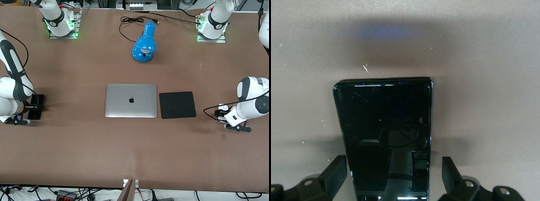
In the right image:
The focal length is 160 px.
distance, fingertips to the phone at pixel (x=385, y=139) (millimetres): 45
